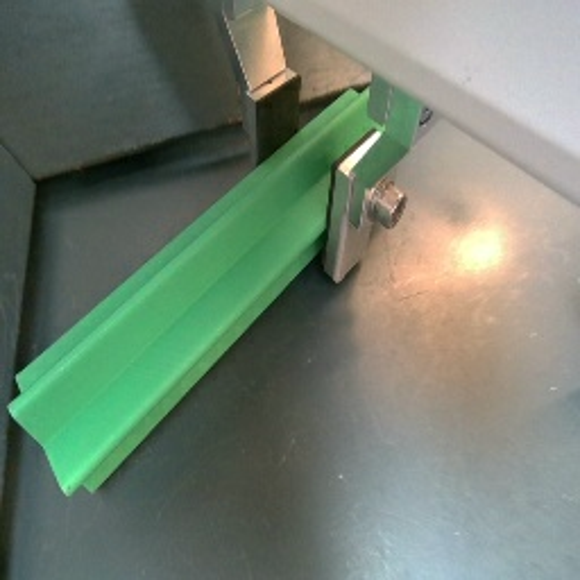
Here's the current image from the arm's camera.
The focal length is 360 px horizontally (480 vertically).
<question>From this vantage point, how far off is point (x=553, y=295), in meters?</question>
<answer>I'd say 0.139 m.</answer>
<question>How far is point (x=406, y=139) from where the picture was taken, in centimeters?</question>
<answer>I'd estimate 10.9 cm.</answer>
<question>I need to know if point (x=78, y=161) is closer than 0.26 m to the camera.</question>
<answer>Yes</answer>
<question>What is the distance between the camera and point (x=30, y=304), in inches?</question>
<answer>That's 5.6 in.</answer>
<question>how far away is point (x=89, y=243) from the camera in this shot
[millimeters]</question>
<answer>Looks like 156 mm.</answer>
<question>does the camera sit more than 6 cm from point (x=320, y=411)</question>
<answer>Yes</answer>
